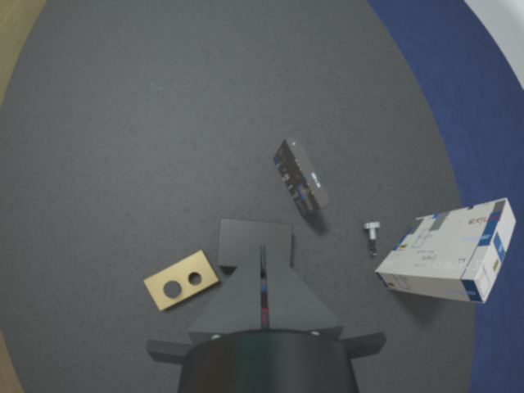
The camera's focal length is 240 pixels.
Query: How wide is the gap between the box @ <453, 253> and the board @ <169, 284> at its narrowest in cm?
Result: 17.7
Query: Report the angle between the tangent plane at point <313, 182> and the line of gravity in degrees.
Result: 89
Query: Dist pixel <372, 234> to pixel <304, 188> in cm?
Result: 10.4
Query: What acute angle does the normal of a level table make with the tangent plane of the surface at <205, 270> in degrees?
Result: 89
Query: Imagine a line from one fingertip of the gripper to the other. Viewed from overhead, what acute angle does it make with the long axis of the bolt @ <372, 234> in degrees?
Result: 89
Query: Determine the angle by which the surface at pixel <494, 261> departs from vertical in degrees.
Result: 90
